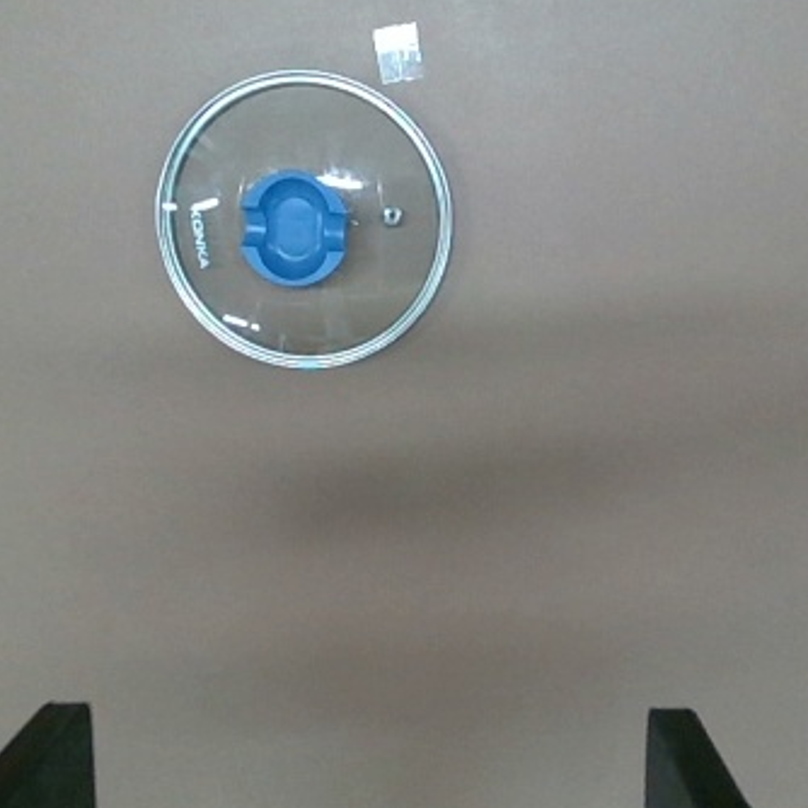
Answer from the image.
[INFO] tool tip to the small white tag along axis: 37.8 centimeters.
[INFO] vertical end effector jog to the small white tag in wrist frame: 21.2 centimeters up.
